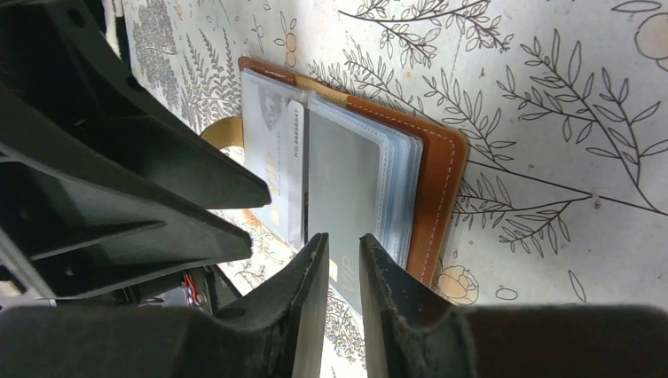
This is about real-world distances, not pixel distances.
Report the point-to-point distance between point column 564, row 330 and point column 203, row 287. ~45.8 centimeters
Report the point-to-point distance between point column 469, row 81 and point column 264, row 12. ~13.1 centimeters
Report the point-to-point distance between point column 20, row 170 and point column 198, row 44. ~18.3 centimeters
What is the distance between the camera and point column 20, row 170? ~13.7 centimeters
